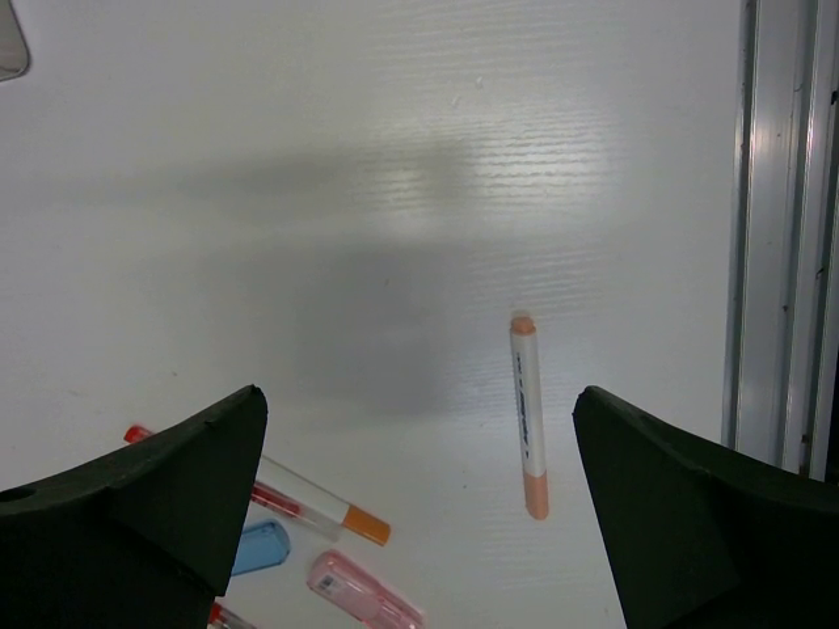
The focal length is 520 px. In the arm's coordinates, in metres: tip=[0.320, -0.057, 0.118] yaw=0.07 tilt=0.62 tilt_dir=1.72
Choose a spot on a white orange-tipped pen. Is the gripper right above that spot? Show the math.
White orange-tipped pen: pixel (522, 328)
Where the gripper would land: (435, 301)
Error right in the picture: about 0.047 m
Error up in the picture: about -0.014 m
Picture right, in the arm's axes = (cos(yaw), sin(yaw)) = (cos(0.07), sin(0.07)) = (0.998, 0.070)
Picture up, in the arm's axes = (-sin(yaw), cos(yaw)) = (-0.070, 0.998)
Move = error right * picture right + error up * picture up = 0.047 * (0.998, 0.070) + (-0.014) * (-0.070, 0.998) = (0.048, -0.011) m
Target = tip + move = (0.320, -0.057) + (0.048, -0.011) = (0.368, -0.068) m
Length of the move = sqrt(0.048^2 + (-0.011)^2) = 0.049 m
Lined up (within 0.02 m)? 0.049 >= 0.02, so no
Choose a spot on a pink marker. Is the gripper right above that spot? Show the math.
Pink marker: pixel (336, 577)
Where the gripper would land: (435, 301)
Error right in the picture: about -0.060 m
Error up in the picture: about -0.172 m
Picture right, in the arm's axes = (cos(yaw), sin(yaw)) = (cos(0.07), sin(0.07)) = (0.998, 0.070)
Picture up, in the arm's axes = (-sin(yaw), cos(yaw)) = (-0.070, 0.998)
Move = error right * picture right + error up * picture up = -0.060 * (0.998, 0.070) + (-0.172) * (-0.070, 0.998) = (-0.048, -0.176) m
Target = tip + move = (0.320, -0.057) + (-0.048, -0.176) = (0.272, -0.233) m
Length of the move = sqrt((-0.048)^2 + (-0.176)^2) = 0.182 m
Lined up (within 0.02 m)? 0.182 >= 0.02, so no
